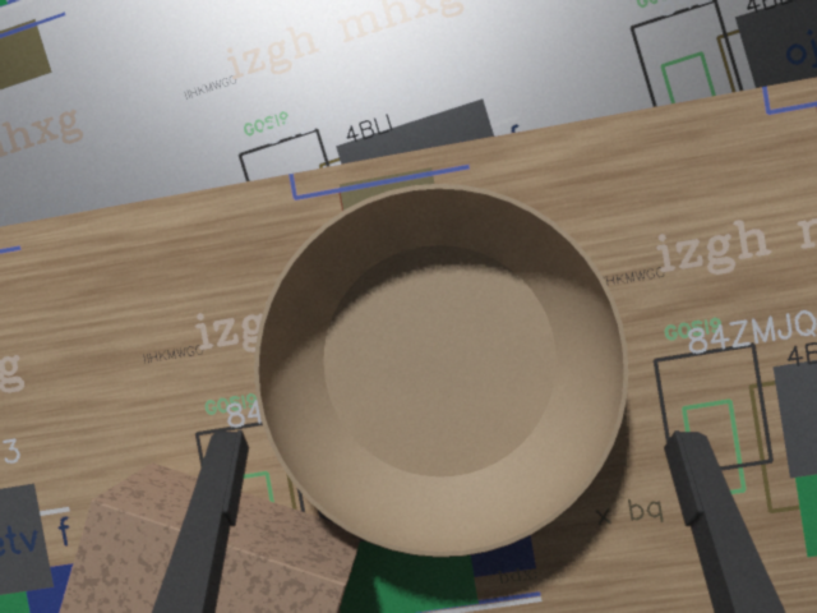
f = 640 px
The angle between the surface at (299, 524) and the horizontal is 90°.
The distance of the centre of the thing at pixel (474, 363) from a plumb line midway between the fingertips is 0.5 cm.
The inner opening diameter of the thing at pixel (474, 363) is 12.4 cm.
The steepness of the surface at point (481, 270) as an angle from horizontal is 0°.
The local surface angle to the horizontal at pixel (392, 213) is 59°.
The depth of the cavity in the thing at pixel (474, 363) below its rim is 2.8 cm.
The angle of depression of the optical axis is 86°.
